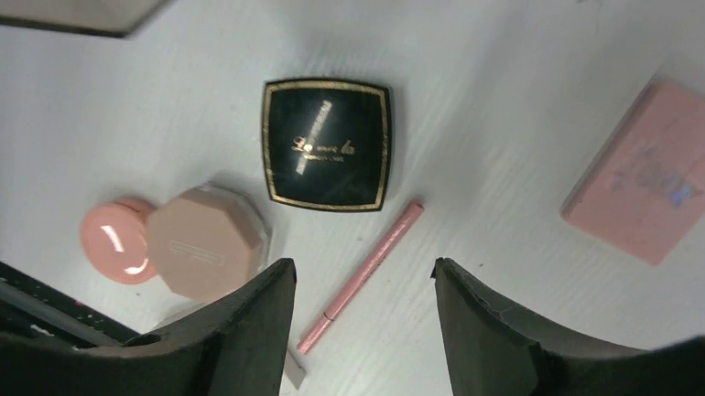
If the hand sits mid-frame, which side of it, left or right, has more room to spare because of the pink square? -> Left.
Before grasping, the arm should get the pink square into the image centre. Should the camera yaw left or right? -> Right.
